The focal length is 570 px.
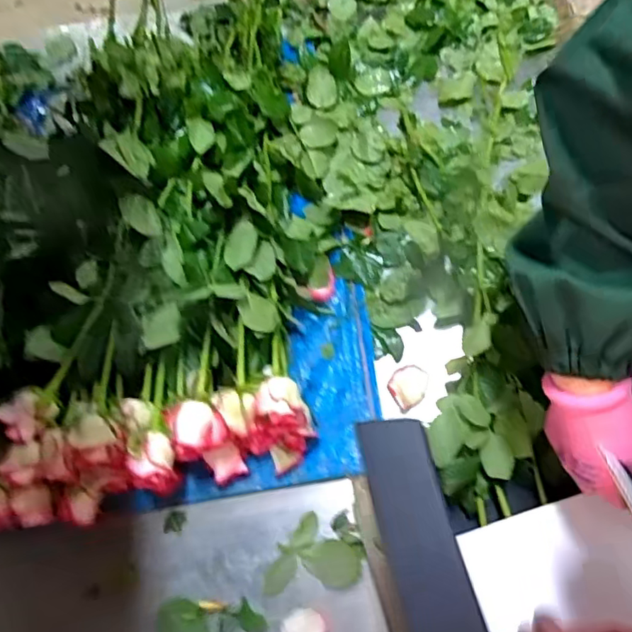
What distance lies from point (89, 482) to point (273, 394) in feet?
0.67

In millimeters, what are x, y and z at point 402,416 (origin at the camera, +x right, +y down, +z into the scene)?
(92, 107, 580)

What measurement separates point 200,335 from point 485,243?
0.31 meters

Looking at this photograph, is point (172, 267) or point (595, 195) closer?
point (595, 195)

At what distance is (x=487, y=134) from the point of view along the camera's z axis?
0.70 metres

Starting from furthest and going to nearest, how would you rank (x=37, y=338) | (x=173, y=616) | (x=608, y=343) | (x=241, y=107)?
(x=241, y=107), (x=37, y=338), (x=173, y=616), (x=608, y=343)

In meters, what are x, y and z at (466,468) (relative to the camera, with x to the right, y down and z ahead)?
(0.136, 0.137, 0.479)

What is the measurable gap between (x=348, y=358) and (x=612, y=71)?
40.2 centimetres

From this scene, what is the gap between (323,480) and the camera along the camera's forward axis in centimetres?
57.8

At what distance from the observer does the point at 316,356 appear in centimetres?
63.9

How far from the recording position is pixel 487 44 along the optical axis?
760 millimetres

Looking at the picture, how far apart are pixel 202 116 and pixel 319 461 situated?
41.8 centimetres

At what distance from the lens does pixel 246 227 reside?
2.164 ft

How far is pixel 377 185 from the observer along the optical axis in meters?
0.72

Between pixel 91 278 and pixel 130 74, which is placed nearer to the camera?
pixel 91 278

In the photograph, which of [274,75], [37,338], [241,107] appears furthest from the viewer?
[274,75]

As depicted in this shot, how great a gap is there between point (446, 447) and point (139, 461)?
287 millimetres

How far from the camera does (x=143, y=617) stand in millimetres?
566

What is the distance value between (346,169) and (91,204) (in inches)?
11.13

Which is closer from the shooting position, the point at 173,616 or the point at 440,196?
the point at 173,616

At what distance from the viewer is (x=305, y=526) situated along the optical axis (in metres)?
0.56

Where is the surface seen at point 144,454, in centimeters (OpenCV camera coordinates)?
(-15.5, 13.3, 55.1)

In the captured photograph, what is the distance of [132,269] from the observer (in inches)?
26.41
